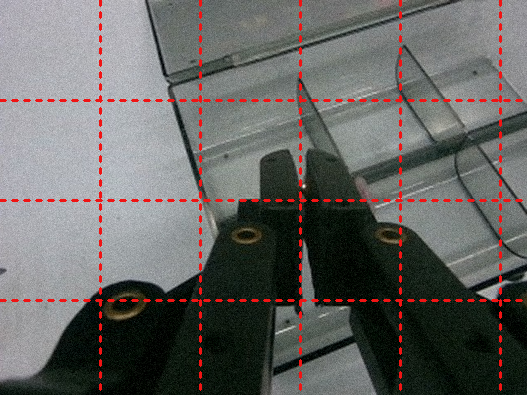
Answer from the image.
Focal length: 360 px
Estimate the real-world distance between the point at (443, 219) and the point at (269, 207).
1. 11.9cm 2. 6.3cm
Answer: 1. 11.9cm
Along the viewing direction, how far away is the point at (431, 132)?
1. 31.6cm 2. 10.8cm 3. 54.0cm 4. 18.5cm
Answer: 4. 18.5cm
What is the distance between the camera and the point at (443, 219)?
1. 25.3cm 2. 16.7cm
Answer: 2. 16.7cm
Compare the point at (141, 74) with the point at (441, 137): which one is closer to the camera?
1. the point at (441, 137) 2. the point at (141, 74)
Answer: 1. the point at (441, 137)
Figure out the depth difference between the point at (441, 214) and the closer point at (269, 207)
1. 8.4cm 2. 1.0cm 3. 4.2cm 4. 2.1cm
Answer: 1. 8.4cm
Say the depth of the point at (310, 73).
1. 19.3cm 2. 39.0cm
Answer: 1. 19.3cm
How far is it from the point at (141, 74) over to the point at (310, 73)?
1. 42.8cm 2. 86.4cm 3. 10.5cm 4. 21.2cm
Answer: 3. 10.5cm
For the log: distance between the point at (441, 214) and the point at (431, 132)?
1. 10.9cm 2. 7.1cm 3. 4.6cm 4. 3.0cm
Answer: 3. 4.6cm
